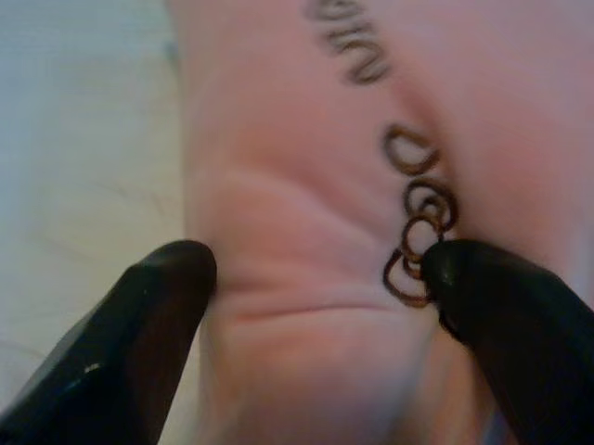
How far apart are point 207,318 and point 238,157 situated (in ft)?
0.14

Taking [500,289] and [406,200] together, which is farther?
[406,200]

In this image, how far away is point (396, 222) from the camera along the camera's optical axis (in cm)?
9.7

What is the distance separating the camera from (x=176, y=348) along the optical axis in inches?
3.03

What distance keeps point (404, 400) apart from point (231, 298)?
47mm

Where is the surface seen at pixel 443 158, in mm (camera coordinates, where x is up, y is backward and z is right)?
(17, -96, 36)

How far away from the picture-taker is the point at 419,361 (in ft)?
0.29

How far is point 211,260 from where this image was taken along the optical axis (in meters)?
0.09

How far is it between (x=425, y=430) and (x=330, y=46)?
104 millimetres

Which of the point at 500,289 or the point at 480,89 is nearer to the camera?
the point at 500,289

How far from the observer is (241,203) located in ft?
0.32

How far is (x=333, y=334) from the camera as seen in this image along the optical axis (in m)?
0.09

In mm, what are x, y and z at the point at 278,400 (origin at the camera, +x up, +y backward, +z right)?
(-38, -81, -4)

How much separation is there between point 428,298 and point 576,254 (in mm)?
34

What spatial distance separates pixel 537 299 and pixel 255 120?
0.08 m

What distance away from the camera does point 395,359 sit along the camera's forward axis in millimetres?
88

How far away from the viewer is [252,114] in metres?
0.11

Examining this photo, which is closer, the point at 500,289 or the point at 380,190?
the point at 500,289

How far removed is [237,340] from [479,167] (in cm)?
7.2

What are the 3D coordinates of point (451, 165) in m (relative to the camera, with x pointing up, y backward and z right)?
(0.015, -0.095, 0.038)

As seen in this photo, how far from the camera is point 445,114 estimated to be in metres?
0.10
